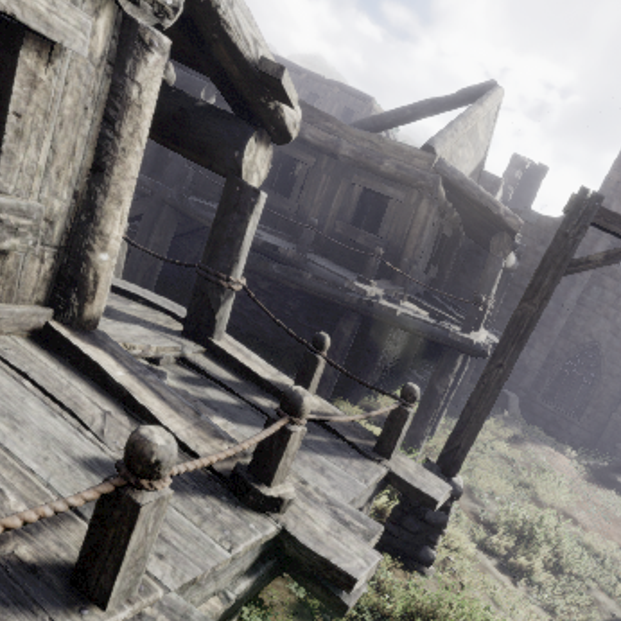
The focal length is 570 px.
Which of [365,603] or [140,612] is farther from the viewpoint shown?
[365,603]

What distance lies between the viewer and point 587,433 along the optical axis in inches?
861

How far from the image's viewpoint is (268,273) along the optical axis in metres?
12.2

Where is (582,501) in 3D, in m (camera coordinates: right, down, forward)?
(6.88, 4.80, 13.26)

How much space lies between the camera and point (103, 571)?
224cm

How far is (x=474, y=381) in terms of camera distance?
23437 mm

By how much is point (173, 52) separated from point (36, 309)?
341 cm

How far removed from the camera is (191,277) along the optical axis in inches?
603

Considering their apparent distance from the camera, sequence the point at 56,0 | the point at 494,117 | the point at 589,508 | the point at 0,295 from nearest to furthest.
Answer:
the point at 56,0
the point at 0,295
the point at 589,508
the point at 494,117

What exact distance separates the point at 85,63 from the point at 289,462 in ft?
9.07

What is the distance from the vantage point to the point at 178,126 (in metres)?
6.25

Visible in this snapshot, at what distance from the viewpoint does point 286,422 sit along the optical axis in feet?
11.6

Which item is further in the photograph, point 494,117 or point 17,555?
point 494,117

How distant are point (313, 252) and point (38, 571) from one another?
11442mm

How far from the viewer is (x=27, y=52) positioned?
363 cm

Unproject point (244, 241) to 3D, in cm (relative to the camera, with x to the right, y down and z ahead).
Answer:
(-63, -66, 623)

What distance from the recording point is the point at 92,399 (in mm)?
3922

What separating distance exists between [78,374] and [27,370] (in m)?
0.38

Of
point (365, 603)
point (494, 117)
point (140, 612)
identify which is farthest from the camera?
point (494, 117)

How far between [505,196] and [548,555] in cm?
2354

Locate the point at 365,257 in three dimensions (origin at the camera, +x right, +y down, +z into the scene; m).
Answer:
(1.38, -1.18, 14.05)

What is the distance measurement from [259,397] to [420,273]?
1098cm

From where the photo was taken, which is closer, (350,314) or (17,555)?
(17,555)
